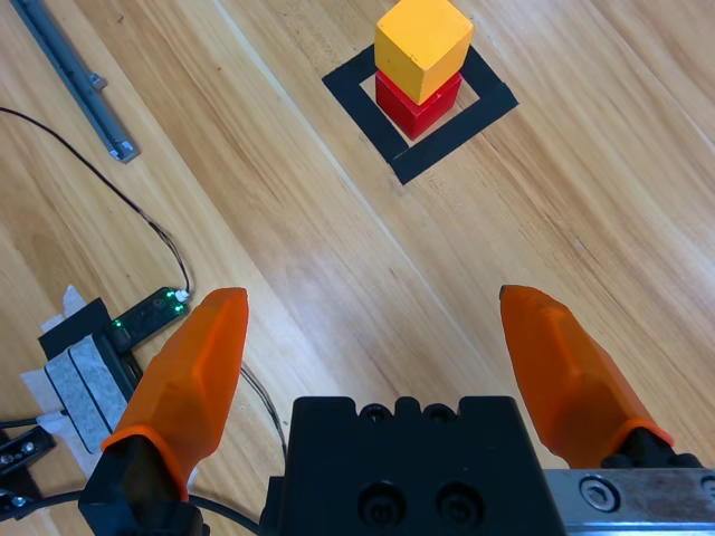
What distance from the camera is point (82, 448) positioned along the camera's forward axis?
310 mm

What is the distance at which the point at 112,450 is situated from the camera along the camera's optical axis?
8.2 centimetres

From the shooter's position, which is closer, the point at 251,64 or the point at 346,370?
the point at 346,370

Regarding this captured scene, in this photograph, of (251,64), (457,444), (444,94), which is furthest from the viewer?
(251,64)

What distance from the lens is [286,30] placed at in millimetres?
329

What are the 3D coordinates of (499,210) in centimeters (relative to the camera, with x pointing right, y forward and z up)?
(10.0, 30.7, 4.7)

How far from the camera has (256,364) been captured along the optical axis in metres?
0.31

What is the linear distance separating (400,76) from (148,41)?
0.21 m

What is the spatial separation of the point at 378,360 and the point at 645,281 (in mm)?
190

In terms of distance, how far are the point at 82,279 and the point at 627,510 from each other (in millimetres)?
356

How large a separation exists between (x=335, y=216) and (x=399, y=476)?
0.26 metres

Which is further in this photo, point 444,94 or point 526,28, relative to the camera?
point 526,28

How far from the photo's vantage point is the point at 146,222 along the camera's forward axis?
32.3cm

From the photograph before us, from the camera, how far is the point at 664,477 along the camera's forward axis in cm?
7.5

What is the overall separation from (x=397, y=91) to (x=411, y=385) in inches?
7.71

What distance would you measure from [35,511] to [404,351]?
0.944 ft

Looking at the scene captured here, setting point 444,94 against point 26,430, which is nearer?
point 444,94

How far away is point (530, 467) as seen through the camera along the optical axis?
0.228ft

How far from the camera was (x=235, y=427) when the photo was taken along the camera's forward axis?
307mm

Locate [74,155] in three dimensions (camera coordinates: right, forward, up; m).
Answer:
(-0.217, 0.332, 0.093)

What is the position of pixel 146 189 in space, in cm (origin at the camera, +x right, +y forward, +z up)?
(-15.7, 32.6, 6.6)

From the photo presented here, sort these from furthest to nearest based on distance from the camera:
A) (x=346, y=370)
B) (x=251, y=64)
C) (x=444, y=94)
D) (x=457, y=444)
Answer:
(x=251, y=64) → (x=346, y=370) → (x=444, y=94) → (x=457, y=444)

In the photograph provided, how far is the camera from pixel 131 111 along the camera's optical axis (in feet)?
1.09
